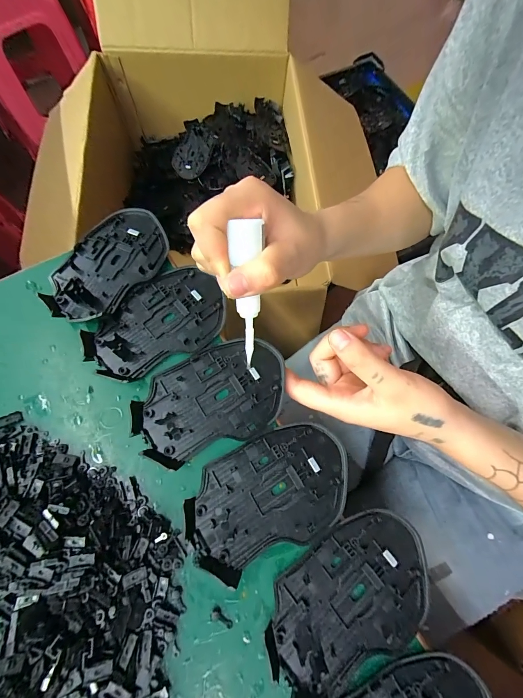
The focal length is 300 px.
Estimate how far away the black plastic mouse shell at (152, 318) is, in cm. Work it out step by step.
Edges: (86, 360), (221, 292)
Actual size ~ 12.0 cm
Size in pixels = sqrt((221 - 86)**2 + (360 - 292)**2) = 151 px
Distance = focal length * actual size / size in pixels = 300 * 12.0 / 151 = 23.8 cm
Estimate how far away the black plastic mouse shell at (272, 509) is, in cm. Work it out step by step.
Edges: (192, 545), (344, 450)
Actual size ~ 12.2 cm
Size in pixels = sqrt((344 - 192)**2 + (545 - 450)**2) = 179 px
Distance = focal length * actual size / size in pixels = 300 * 12.2 / 179 = 20.4 cm
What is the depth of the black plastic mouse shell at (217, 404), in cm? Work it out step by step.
Edges: (131, 433), (284, 366)
Actual size ~ 12.3 cm
Size in pixels = sqrt((284 - 131)**2 + (433 - 366)**2) = 167 px
Distance = focal length * actual size / size in pixels = 300 * 12.3 / 167 = 22.1 cm
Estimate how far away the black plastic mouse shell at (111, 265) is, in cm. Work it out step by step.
Edges: (50, 310), (160, 223)
Actual size ~ 11.8 cm
Size in pixels = sqrt((160 - 50)**2 + (310 - 223)**2) = 140 px
Distance = focal length * actual size / size in pixels = 300 * 11.8 / 140 = 25.3 cm
